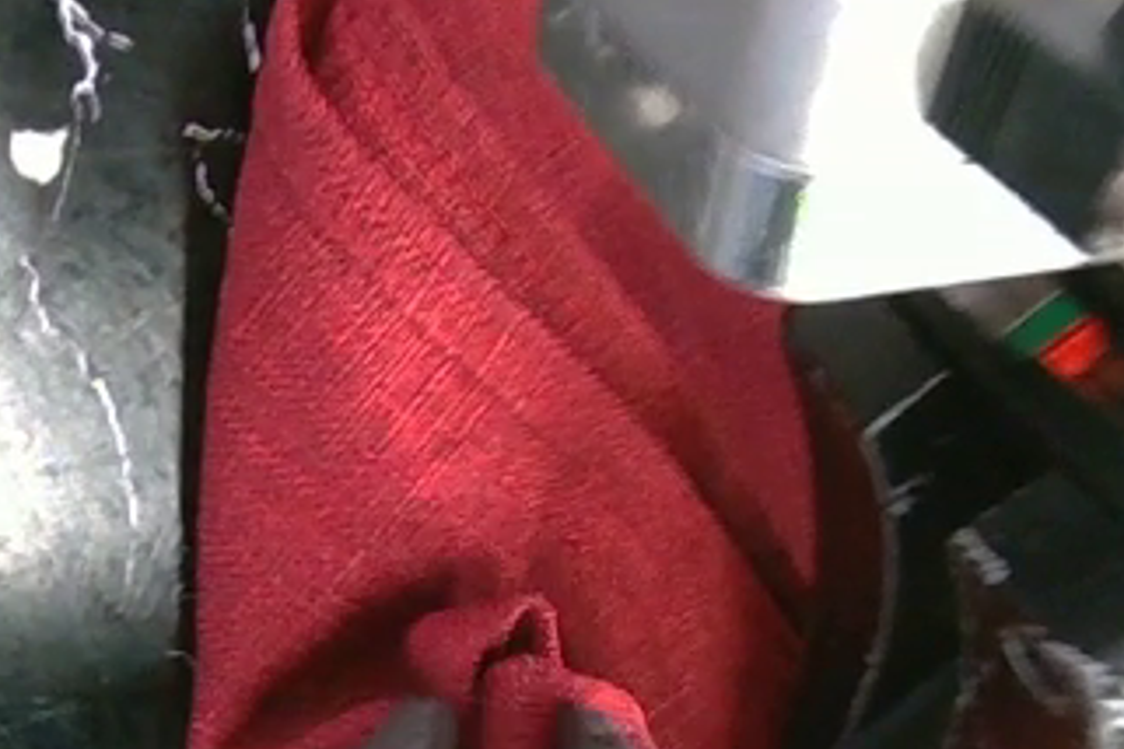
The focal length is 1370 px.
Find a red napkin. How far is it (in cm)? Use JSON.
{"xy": [509, 453], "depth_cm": 15.5}
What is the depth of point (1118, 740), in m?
0.118
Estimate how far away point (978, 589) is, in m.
0.125
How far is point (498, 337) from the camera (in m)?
0.150
